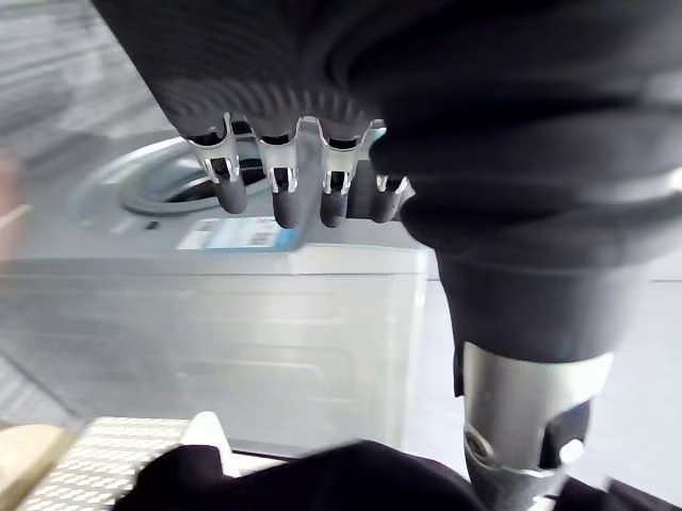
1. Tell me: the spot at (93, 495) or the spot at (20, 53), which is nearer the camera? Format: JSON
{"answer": "spot at (93, 495)"}
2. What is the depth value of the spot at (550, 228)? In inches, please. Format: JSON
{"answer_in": 2.4}
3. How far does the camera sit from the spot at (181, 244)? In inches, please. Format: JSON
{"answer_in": 14.9}
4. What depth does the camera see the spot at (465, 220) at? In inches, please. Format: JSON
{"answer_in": 2.6}
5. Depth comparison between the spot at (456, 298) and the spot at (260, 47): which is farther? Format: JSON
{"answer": "spot at (456, 298)"}
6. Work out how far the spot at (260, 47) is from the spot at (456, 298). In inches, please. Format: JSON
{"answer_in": 2.9}
